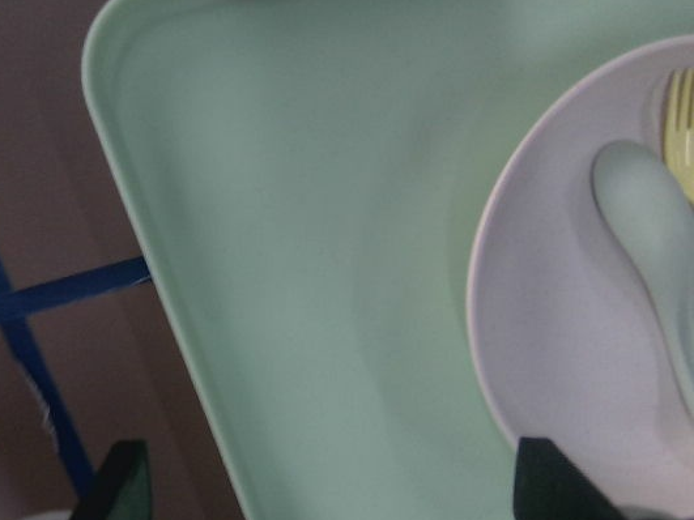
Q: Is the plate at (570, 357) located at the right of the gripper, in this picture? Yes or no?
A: yes
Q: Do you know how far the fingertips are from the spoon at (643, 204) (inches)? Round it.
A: 7in away.
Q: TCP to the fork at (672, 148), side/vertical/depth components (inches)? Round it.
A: 5in to the right, 3in up and 4in forward.
